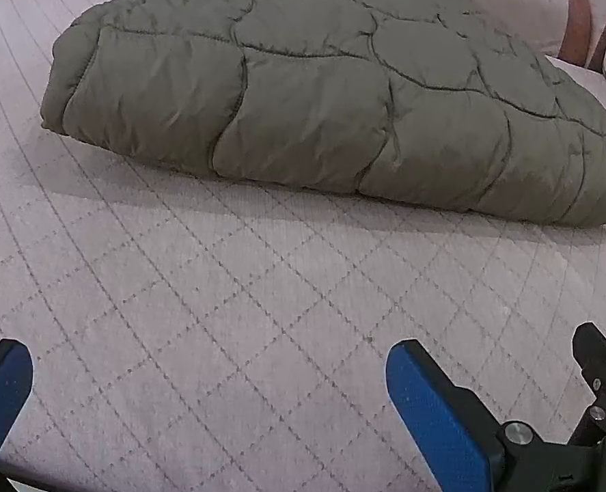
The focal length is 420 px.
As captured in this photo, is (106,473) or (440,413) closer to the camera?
(440,413)

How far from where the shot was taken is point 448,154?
26.6 centimetres

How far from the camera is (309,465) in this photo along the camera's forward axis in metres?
0.20

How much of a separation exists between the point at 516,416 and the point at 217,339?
19.3 cm

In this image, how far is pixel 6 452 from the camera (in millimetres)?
161

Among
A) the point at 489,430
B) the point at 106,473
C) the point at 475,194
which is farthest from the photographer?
the point at 475,194

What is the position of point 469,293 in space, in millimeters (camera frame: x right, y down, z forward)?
(115, 33, 272)

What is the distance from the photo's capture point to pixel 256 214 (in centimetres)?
28.1

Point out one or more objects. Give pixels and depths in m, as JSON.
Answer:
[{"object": "bed", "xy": [186, 311], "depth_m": 0.225}]

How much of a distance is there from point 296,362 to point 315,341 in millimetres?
16

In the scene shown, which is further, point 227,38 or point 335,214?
point 335,214

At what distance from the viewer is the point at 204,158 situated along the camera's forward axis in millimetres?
254

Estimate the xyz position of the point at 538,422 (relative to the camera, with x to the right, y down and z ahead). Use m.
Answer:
(0.159, 0.113, 0.225)

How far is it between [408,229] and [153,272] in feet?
0.59

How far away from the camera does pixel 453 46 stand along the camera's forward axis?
298 mm

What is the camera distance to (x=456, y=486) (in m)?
0.08

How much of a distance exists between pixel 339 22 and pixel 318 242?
6.11 inches

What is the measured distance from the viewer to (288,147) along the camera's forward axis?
25.0cm
